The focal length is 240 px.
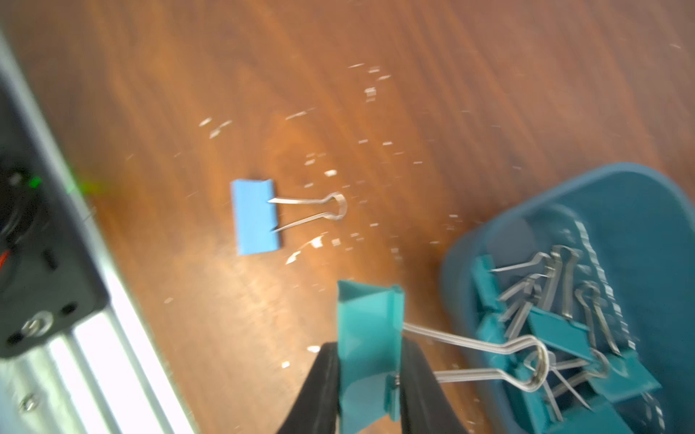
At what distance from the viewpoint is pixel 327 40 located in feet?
0.74

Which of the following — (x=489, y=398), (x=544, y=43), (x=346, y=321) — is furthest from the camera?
(x=544, y=43)

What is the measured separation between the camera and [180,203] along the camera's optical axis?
194 mm

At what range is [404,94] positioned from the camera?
226 mm

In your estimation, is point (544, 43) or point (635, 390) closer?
point (635, 390)

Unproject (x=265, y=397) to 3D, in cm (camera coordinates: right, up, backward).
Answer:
(-6.6, -12.6, -18.3)

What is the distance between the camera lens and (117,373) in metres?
0.18

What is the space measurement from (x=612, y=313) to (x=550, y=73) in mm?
218

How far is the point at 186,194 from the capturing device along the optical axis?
0.639ft

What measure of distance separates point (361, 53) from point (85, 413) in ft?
1.11

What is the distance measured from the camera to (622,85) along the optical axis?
0.833ft

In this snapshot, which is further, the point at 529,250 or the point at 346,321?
the point at 529,250

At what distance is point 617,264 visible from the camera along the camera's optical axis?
19.2 cm

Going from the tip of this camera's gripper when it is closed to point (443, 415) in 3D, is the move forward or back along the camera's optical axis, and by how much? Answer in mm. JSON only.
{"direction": "back", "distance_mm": 34}

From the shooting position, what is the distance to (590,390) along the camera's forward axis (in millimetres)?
198

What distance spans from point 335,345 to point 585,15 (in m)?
0.40

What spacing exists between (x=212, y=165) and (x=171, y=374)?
0.494 feet

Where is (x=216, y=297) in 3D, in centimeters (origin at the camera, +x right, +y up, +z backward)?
(-10.6, -5.7, -18.8)

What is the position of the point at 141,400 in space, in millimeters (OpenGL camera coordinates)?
(-153, -123, -175)

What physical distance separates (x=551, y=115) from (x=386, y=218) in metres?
0.19

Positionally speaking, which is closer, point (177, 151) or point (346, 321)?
point (346, 321)

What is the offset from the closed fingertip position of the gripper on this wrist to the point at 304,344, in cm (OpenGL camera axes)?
(-4.3, -4.1, -9.5)

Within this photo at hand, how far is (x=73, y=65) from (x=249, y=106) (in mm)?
142

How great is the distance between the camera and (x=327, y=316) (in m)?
0.19

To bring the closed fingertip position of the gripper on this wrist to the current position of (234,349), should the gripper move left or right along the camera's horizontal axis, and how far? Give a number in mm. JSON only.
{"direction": "left", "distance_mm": 95}

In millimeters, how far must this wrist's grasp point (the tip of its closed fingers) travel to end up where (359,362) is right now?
14

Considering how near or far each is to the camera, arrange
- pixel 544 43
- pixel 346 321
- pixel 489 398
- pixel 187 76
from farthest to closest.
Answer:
pixel 544 43
pixel 187 76
pixel 489 398
pixel 346 321
